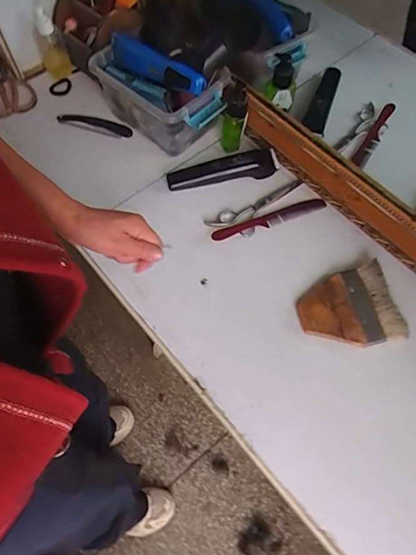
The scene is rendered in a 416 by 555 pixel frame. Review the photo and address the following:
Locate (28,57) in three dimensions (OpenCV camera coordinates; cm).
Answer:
(-32.4, -39.6, 77.9)

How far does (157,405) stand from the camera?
1246mm

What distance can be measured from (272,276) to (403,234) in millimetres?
187

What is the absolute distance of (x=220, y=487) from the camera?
3.771ft

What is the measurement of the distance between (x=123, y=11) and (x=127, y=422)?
3.118 ft

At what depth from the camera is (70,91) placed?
0.79m

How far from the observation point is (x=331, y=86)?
77.1 centimetres

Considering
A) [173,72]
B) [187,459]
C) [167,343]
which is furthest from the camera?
[187,459]

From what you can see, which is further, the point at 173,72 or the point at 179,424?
the point at 179,424

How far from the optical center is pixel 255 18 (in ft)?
2.28

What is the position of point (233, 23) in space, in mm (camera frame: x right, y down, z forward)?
(41, -397, 676)

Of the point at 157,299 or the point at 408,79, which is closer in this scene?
the point at 157,299

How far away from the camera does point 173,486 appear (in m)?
1.15

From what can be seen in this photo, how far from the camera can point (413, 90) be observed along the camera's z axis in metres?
0.77

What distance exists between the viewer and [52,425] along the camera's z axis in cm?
25.3

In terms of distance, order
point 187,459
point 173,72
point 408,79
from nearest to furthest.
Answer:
point 173,72 → point 408,79 → point 187,459

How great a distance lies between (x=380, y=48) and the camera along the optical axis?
81.7 centimetres

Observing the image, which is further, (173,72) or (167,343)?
(173,72)

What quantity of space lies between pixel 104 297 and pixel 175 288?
31.34 inches

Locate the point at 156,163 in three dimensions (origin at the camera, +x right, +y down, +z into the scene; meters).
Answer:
(-0.084, -0.185, 0.703)

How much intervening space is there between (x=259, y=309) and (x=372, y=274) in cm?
16.3

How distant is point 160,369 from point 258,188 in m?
0.77

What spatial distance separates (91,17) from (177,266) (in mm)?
471
